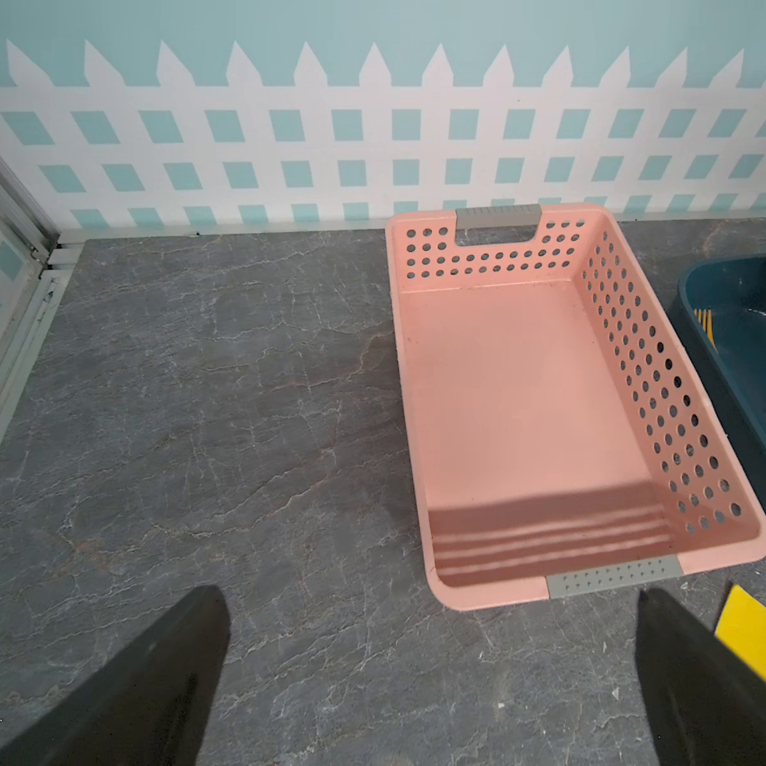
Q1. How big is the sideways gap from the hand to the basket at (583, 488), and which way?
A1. 5.1 inches right.

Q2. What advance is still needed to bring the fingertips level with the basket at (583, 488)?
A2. Roughly 8.2 inches.

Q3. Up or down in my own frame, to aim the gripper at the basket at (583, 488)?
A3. Down.

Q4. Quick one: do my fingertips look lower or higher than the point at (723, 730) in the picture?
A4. Higher.

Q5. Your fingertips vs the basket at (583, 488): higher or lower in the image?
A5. Lower.

